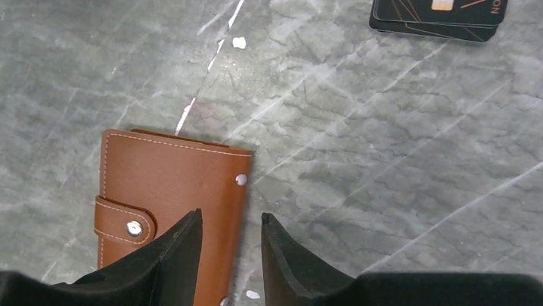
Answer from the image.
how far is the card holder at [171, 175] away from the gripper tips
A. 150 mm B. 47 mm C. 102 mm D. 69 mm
B
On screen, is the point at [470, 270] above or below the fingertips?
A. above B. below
B
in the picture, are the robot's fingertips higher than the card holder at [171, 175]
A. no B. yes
A
